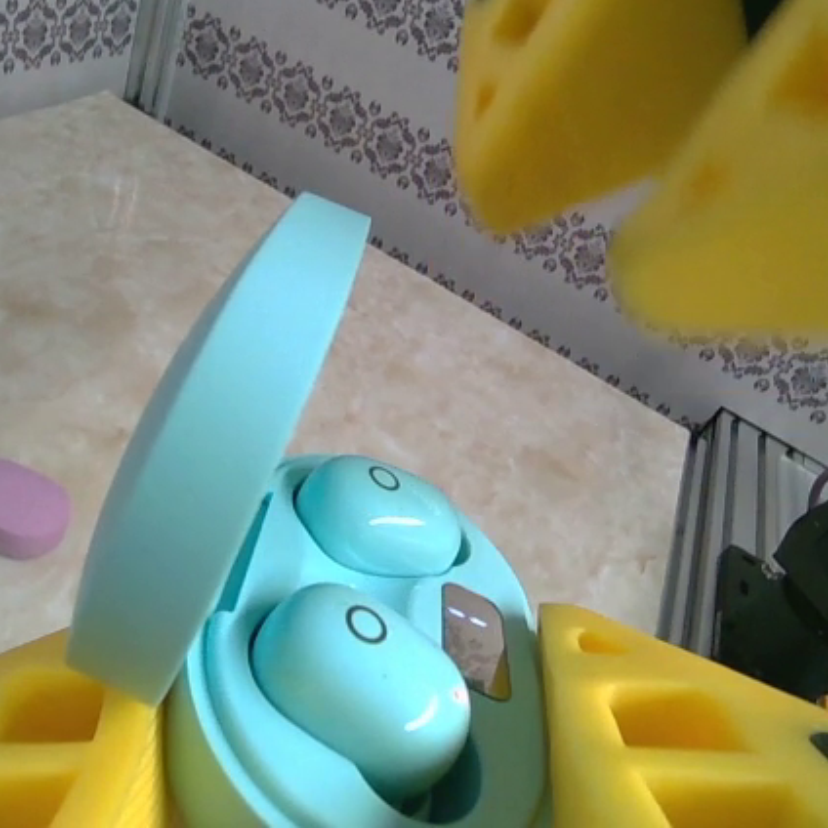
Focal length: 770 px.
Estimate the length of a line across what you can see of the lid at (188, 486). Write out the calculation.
Physical size ≈ 5.1 cm
Edge pixels: (100, 681), (319, 199)
Size in the image = √((319 − 100)² + (681 − 199)²) = 529 px
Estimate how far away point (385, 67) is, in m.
0.779
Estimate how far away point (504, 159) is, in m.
0.116
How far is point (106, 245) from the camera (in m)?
0.632
